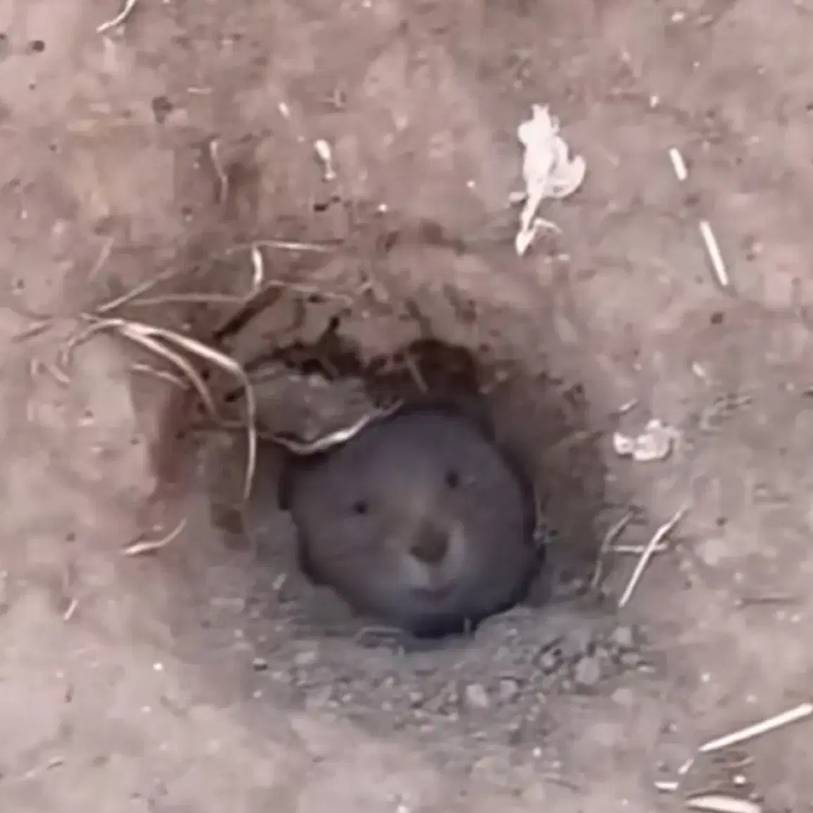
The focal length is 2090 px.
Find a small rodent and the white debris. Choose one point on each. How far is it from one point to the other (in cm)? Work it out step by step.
Small rodent: at (416, 521), depth ≈ 44.1 cm
White debris: at (543, 173), depth ≈ 41.2 cm
Offset across the image ≈ 7.5 cm
Depth offset = 44.1 - 41.2 = 2.9 cm
Distance = √(offset across the image² + depth offset²) = √(7.5² + 2.9²) = 8.0 cm
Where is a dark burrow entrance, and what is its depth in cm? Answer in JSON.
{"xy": [409, 485], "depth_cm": 44.4}
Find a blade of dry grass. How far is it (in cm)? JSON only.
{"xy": [218, 362], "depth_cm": 42.0}
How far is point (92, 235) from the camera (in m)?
0.409
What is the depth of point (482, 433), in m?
0.445
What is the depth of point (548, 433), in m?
0.432
